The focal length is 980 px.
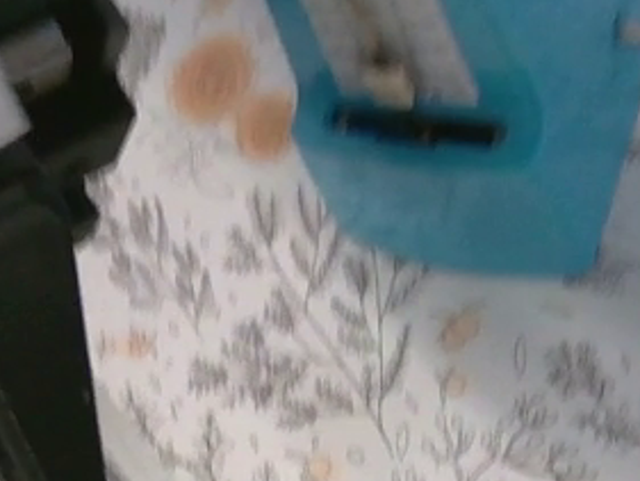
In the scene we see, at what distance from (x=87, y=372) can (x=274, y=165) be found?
0.854 ft

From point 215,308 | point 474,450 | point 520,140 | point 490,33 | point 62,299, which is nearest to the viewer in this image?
point 62,299

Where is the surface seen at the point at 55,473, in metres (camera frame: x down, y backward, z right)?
(0.034, -0.136, -0.038)

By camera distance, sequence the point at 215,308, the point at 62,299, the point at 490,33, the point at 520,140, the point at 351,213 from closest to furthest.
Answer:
the point at 62,299 → the point at 490,33 → the point at 520,140 → the point at 351,213 → the point at 215,308

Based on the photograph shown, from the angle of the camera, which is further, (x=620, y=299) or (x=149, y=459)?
(x=149, y=459)

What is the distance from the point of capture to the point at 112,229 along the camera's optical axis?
1.362ft

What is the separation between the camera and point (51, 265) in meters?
0.135

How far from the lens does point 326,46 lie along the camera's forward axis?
11.10 inches

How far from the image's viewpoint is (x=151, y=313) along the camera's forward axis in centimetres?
39.1

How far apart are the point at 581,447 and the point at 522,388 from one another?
1.05 inches

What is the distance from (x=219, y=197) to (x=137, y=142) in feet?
0.181

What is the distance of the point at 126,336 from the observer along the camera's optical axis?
39.1 cm

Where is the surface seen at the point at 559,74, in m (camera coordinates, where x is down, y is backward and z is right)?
(-0.045, -0.284, 0.065)

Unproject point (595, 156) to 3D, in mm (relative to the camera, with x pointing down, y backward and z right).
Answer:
(-25, -313, 83)

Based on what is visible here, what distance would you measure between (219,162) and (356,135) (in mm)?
114

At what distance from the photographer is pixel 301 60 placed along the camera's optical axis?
300 millimetres

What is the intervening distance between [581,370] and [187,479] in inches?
5.72

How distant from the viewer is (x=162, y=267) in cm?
39.7

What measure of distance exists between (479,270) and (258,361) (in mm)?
88

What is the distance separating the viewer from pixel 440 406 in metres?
0.329

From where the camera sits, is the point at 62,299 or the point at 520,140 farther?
the point at 520,140

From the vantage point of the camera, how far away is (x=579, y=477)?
0.996 ft

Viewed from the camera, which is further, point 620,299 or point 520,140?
point 620,299
